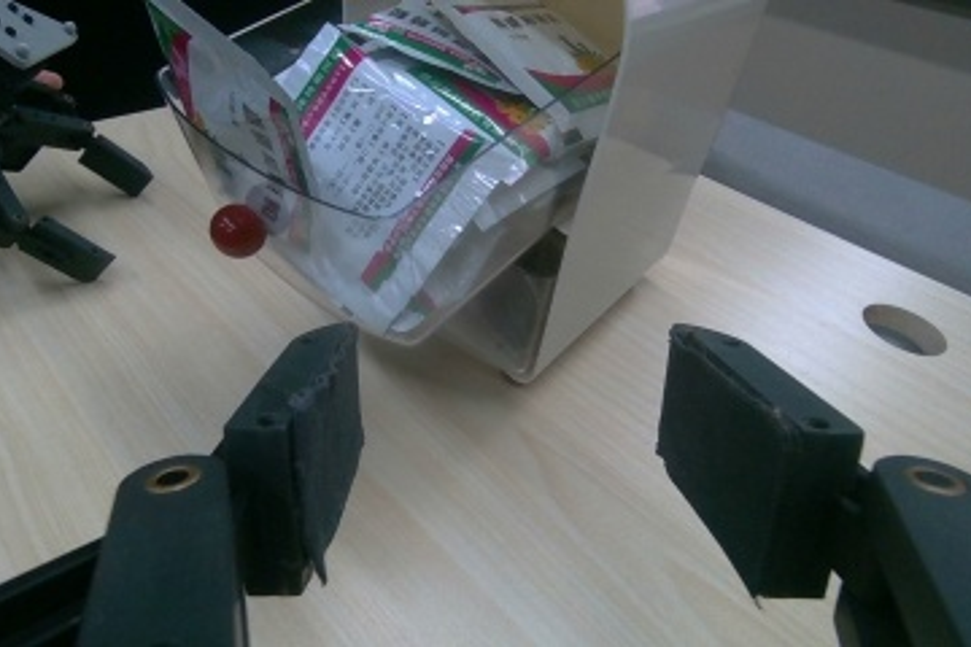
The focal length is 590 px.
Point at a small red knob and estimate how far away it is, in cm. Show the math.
Position in the image: (238, 230)
Edge pixels: (217, 211), (255, 249)
Apparent size = √((255 − 217)² + (249 − 211)²) = 54 px
Physical size ≈ 1.6 cm
Distance = focal length × physical size ÷ apparent size = 590 × 1.6 ÷ 54 = 17.5 cm
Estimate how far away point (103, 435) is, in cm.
25.7
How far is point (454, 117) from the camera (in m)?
0.194
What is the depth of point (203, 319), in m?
0.316
